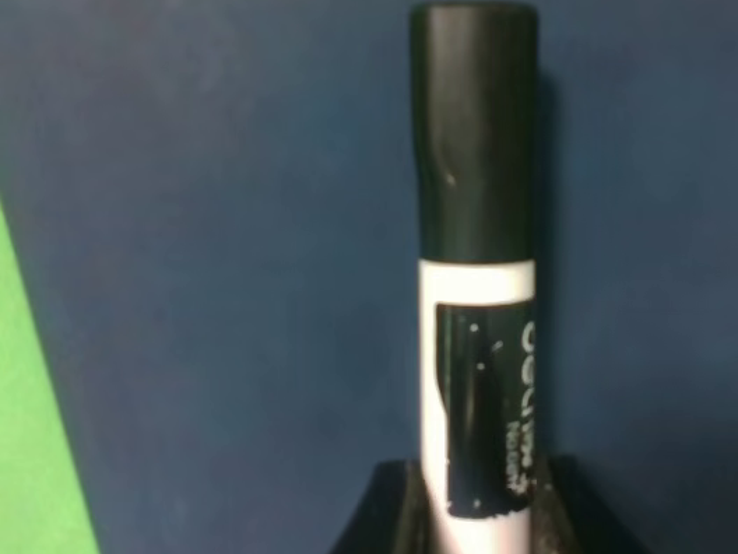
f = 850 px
Q: Tell me how long the black cap at (473, 51) is, end to end. I need it in inches. Just the number.
A: 1.2
Q: Jaw opening for the black cap at (473, 51) in inches? Just the number.
A: 0.6
Q: Checking: how far is the black cap at (473, 51) from my camera right now in inches? Just the number.
A: 4.1
